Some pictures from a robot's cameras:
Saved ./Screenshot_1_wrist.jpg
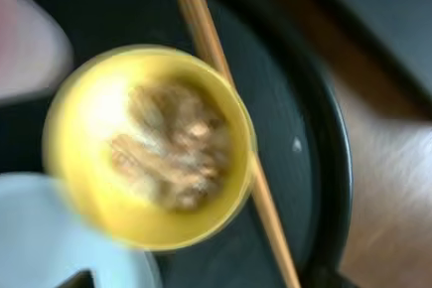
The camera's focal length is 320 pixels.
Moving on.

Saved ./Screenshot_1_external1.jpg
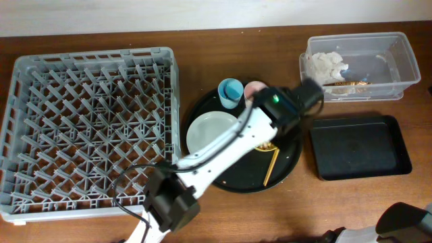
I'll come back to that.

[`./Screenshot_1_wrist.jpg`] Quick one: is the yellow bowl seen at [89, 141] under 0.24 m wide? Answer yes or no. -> yes
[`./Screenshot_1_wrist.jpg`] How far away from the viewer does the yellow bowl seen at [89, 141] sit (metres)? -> approximately 0.216 m
